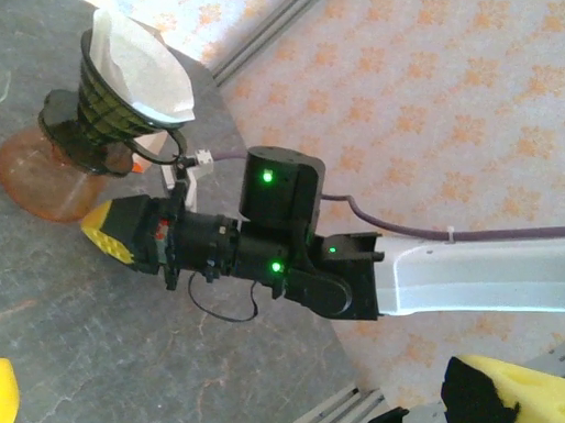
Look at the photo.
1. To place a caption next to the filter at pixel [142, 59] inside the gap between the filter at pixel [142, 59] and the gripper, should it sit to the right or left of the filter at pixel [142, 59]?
right
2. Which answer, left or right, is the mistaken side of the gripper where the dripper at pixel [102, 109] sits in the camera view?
right
